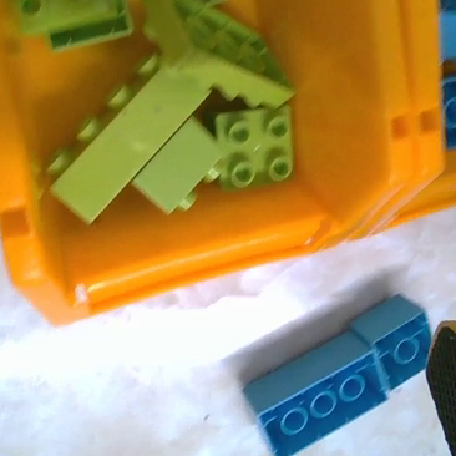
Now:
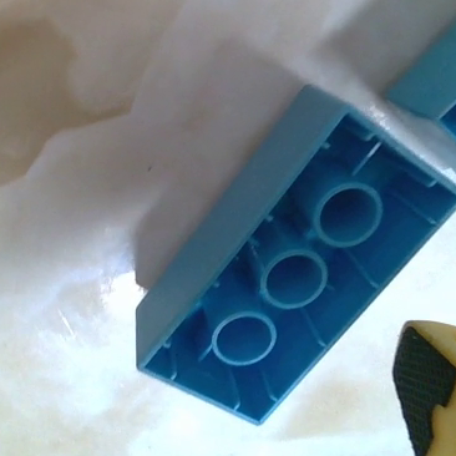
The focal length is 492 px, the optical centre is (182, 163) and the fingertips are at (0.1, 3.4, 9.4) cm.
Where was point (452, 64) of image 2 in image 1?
[378, 323]
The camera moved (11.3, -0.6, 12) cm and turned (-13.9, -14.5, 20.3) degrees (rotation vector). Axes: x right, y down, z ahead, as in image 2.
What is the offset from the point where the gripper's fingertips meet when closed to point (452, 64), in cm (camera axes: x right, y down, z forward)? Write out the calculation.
Match in image 1: (378, 323)
Lens distortion: small
Corrected for the turn = (378, 323) rotated by (13.9, 14.5, -20.3) degrees = (560, 105)
Disparity in x = 560 - 452 = 108 px
Pixels from centre = 560 - 182 = 378 px
Depth = (focal length * move right - pixels from centre * move ahead) / disparity = (492 * 11.3 - 378 * 12) / 108 = (5559.6 - 4536) / 108 = 1023.6 / 108 = 9.5 cm
Right of the camera = (x - centre x) * depth / focal length = (452 - 182) * 9.5 / 492 = 5.2 cm
Down from the camera = (y - centre y) * depth / focal length = (64 - 163) * 9.5 / 492 = -1.9 cm
From the fingertips = (right, down, depth) - fingertips = (5.2, -1.9, 9.5) - (0.1, 3.4, 9.4) = (5.1, -5.3, 0.1) cm
If I closed now, would that point be between the fingertips? no
